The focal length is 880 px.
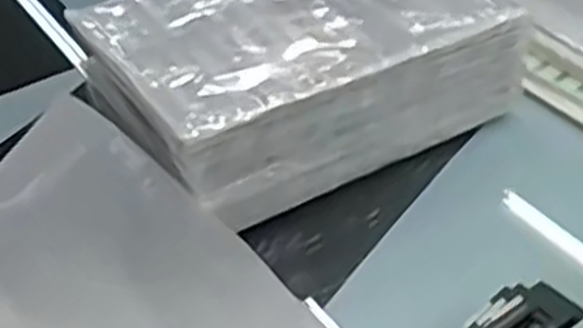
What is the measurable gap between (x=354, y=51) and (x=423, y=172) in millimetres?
106

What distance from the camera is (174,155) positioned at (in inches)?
20.15

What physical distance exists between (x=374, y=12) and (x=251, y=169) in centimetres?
15.3

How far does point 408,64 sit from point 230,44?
118mm

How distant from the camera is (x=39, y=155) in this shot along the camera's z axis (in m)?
0.523

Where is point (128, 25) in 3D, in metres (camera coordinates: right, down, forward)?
(-0.111, -0.095, 0.607)

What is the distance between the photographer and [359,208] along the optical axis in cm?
60.8

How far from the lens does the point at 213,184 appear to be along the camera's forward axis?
53.5 centimetres

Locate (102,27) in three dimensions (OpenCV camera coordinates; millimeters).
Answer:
(-127, -92, 602)

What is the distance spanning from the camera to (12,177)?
53.9 cm

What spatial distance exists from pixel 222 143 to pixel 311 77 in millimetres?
71

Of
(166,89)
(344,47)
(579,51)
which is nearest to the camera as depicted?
(166,89)

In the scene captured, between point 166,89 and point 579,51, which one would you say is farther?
point 579,51

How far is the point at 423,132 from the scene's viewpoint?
605 mm

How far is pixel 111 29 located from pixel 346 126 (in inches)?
6.84

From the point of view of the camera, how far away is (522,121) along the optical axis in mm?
640

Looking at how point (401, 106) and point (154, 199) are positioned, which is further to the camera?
point (401, 106)

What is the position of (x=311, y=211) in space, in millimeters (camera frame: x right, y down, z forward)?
(13, 32, 589)

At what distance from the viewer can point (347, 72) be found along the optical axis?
55.2 centimetres

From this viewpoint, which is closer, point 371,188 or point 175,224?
point 175,224

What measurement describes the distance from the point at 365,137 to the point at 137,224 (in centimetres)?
15.9

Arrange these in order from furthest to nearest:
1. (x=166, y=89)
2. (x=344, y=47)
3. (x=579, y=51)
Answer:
(x=579, y=51), (x=344, y=47), (x=166, y=89)

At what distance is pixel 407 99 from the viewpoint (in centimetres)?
58.1
